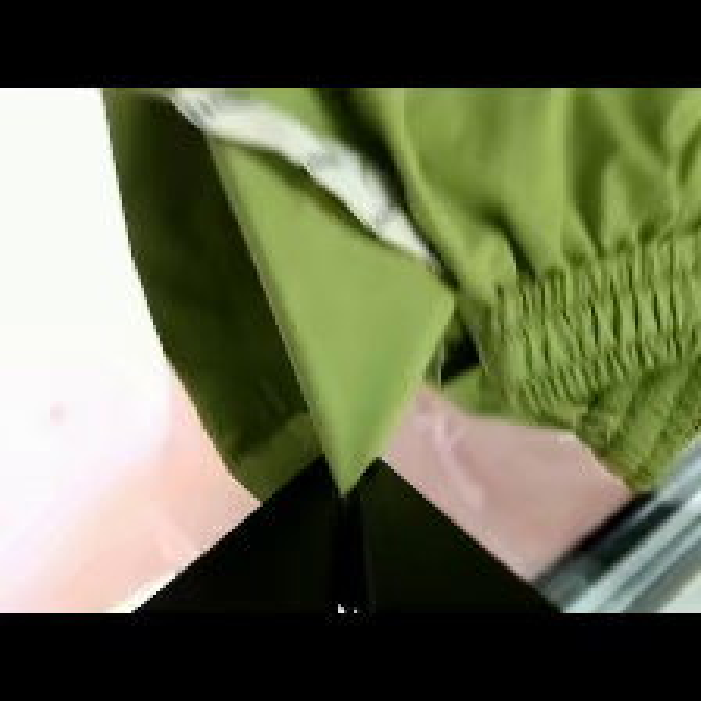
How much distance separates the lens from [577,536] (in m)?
0.42

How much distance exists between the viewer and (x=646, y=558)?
1.502ft

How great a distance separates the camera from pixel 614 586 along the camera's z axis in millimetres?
445

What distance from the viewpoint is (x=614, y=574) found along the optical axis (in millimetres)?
443

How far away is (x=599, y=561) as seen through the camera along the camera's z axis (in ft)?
1.42

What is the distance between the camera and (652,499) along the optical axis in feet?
1.49

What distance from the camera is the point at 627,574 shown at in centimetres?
45.0

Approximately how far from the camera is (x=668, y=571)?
47.3 centimetres
